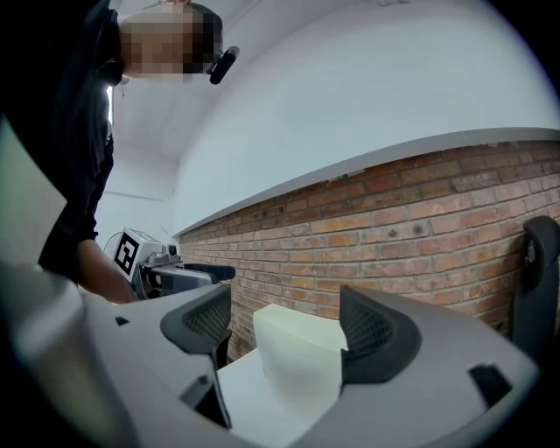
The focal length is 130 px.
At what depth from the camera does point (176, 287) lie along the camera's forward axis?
0.448ft

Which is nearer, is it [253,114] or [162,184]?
[253,114]

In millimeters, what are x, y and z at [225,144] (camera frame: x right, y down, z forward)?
(-417, -579, 850)

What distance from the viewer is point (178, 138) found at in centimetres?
195.7

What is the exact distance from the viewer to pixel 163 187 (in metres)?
2.267

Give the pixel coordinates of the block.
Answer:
(293, 360)

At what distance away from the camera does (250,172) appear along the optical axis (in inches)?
24.05

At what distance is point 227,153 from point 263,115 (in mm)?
352

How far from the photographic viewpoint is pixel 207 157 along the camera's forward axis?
1069 mm

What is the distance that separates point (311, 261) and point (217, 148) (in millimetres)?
1097

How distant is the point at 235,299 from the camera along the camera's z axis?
0.858 meters

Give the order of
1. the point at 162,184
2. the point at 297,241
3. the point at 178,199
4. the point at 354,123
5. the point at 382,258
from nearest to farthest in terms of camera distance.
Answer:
the point at 354,123 → the point at 382,258 → the point at 297,241 → the point at 178,199 → the point at 162,184

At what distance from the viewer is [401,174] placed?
34.5 centimetres

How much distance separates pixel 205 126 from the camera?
1391 mm

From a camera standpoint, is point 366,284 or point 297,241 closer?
point 366,284

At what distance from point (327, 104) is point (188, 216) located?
1550mm

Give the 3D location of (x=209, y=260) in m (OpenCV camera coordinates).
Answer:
(-0.714, 0.371, 1.186)

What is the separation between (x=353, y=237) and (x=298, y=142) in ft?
1.335
